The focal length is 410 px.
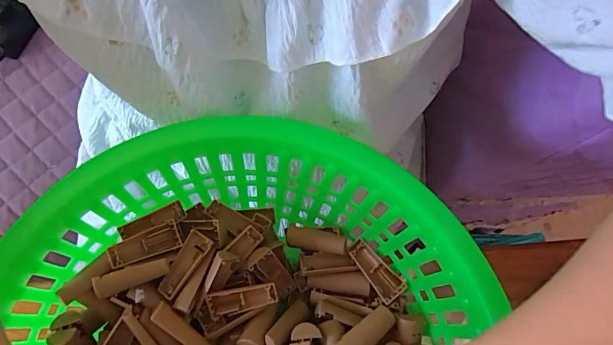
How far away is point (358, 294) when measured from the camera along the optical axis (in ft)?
1.074

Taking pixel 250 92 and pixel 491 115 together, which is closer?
pixel 250 92

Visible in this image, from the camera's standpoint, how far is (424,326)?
30.6cm

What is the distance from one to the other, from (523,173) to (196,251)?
31.1cm

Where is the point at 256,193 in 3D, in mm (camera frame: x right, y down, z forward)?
(-42, 17, 338)

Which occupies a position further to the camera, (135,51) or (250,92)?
(250,92)

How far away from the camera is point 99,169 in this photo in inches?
10.21

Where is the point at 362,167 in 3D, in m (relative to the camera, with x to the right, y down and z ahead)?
(0.037, -0.003, 0.272)

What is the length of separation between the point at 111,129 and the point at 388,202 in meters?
0.275

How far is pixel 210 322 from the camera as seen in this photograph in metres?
0.301

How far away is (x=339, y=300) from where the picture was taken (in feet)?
1.055

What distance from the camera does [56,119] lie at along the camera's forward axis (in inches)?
18.72

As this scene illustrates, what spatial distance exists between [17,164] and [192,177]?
0.301 m

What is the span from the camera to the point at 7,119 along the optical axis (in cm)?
46.3

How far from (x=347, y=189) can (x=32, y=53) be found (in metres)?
0.448

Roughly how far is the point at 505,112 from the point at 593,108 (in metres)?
0.074

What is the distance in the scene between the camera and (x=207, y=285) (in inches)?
11.48

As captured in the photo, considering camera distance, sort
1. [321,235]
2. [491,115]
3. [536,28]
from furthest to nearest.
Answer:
[491,115]
[321,235]
[536,28]

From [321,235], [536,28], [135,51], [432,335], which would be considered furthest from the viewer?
[321,235]

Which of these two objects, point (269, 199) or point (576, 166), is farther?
point (576, 166)

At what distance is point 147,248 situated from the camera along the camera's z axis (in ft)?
0.965

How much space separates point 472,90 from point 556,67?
0.312ft

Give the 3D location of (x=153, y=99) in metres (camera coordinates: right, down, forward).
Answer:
(-0.109, -0.052, 0.280)
